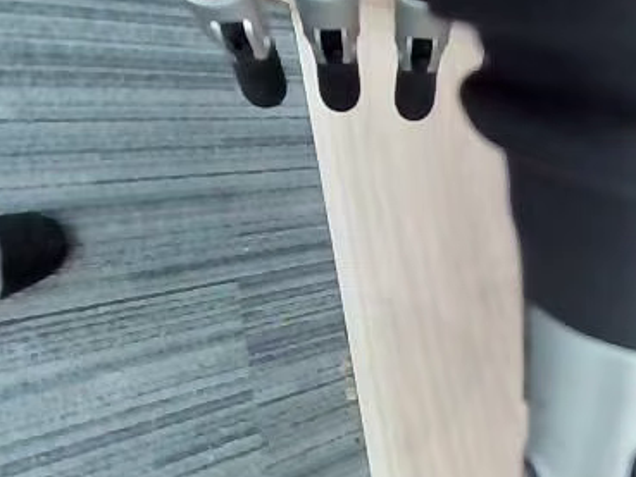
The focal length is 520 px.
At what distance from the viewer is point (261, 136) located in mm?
601

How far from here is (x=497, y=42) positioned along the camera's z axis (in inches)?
2.04

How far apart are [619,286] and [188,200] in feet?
1.781

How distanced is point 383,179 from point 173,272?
0.776 feet

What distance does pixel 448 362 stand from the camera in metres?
0.585

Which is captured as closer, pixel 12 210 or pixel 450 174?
pixel 12 210

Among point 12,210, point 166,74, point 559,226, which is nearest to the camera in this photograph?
point 559,226

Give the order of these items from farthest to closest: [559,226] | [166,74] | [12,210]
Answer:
1. [166,74]
2. [12,210]
3. [559,226]

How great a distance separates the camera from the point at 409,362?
22.49 inches

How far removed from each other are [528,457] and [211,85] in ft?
1.859

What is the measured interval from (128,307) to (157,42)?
273mm

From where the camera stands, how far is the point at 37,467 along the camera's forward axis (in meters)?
0.509

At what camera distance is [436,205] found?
1.947 feet

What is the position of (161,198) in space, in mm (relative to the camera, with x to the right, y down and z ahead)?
(-154, -42, 559)

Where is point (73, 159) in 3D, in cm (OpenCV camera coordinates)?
(-22.6, -7.7, 53.6)

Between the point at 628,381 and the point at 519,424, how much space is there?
62.4 cm

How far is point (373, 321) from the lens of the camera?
0.561 metres

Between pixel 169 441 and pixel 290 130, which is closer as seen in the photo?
pixel 169 441

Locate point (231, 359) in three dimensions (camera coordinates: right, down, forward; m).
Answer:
(-0.085, 0.123, 0.570)

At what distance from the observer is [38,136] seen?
0.528 m

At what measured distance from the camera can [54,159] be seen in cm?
53.1

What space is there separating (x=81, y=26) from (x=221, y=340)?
0.341 m

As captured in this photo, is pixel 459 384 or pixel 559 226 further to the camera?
pixel 459 384
